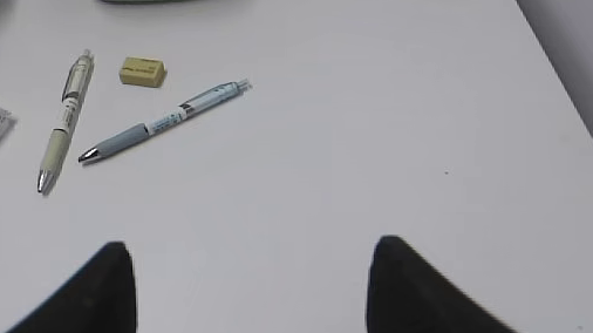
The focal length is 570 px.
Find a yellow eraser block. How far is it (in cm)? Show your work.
Location: (145, 73)
Endpoints: (121, 69), (164, 74)
Apparent size = √((164 − 121)² + (74 − 69)²) = 43 px
Physical size ≈ 3.5 cm
Distance from the camera = focal length × physical size / apparent size = 570 × 3.5 / 43 = 46.4 cm
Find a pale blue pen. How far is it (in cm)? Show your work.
Location: (216, 96)
Endpoints: (79, 162), (248, 80)
Apparent size = √((248 − 79)² + (162 − 80)²) = 188 px
Physical size ≈ 14.5 cm
Distance from the camera = focal length × physical size / apparent size = 570 × 14.5 / 188 = 44.0 cm
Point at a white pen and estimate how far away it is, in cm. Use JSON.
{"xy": [81, 73], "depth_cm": 47.0}
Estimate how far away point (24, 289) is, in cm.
36.3
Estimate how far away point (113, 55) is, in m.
0.49
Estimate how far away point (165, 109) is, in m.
0.45
